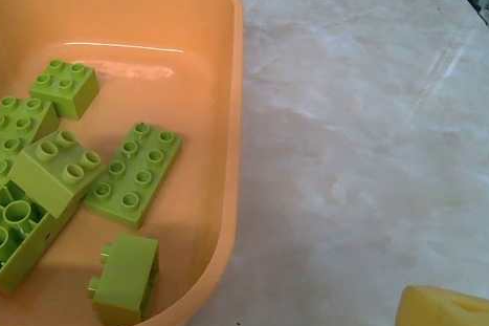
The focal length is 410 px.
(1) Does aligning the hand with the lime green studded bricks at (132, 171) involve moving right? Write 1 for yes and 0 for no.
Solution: 0
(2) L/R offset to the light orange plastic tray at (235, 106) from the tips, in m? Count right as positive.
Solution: 0.019
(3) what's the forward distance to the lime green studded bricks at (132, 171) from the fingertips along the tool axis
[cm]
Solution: 13.5
